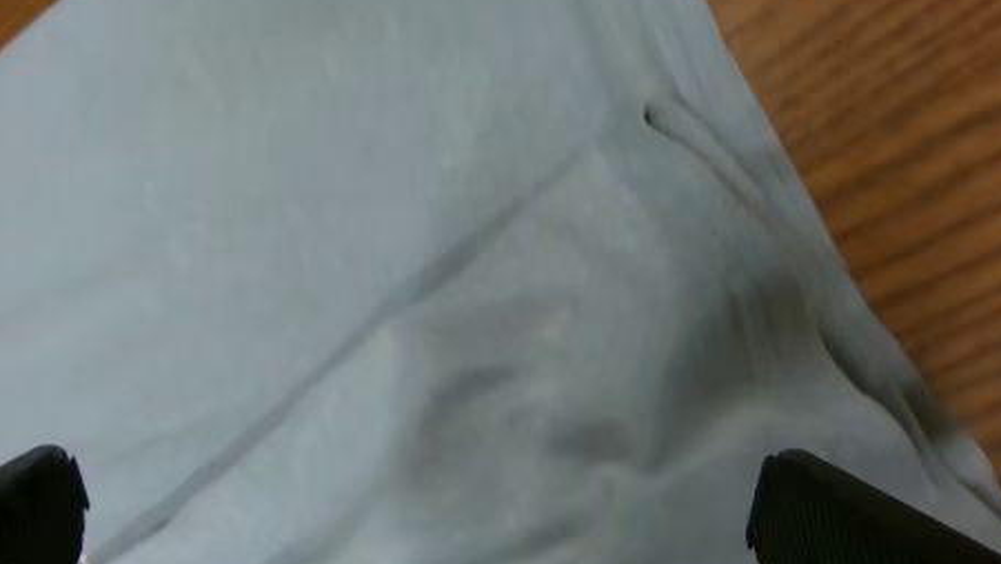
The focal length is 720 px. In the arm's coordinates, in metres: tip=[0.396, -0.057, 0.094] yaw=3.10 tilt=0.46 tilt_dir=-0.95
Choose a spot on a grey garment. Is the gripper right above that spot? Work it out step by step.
Grey garment: at (342, 238)
Where the gripper would land: (530, 330)
Gap right in the image ≈ -0.054 m
Gap up in the image ≈ 0.023 m
Image right, in the arm's axes = (cos(yaw), sin(yaw)) = (cos(3.10), sin(3.10)) = (-0.999, 0.042)
Image up, in the arm's axes = (-sin(yaw), cos(yaw)) = (-0.042, -0.999)
Move = gap right × image right + gap up × image up = -0.054 × (-0.999, 0.042) + 0.023 × (-0.042, -0.999) = (0.053, -0.025) m
New position = tip + move = (0.396, -0.057) + (0.053, -0.025) = (0.449, -0.082) m
Distance to move = √(0.053² + (-0.025)²) = 0.059 m
Lined up (within 0.02 m)? 0.059 ≥ 0.02, so no
